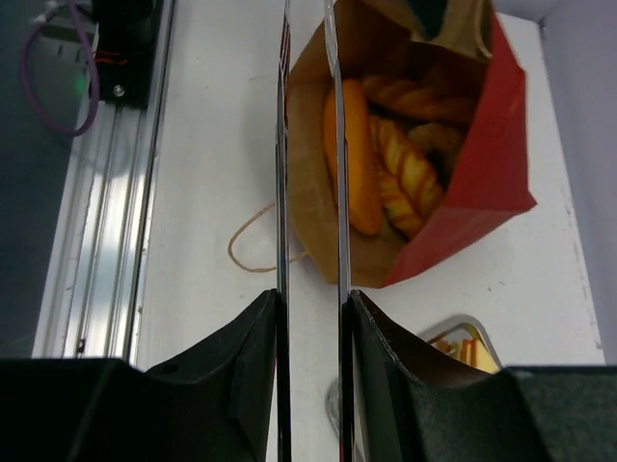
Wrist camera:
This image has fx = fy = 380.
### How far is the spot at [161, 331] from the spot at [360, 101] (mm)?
379

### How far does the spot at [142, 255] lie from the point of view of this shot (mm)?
450

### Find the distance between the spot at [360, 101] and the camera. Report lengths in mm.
501

